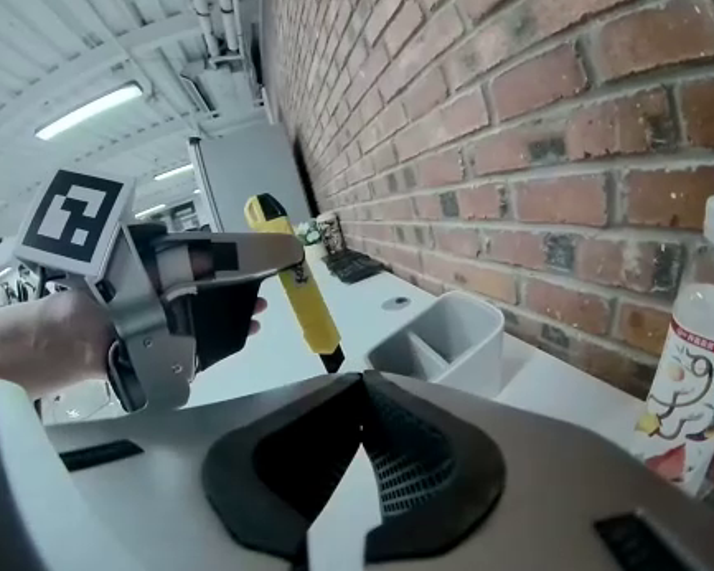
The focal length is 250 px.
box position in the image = [455, 335]
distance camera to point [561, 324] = 24 centimeters
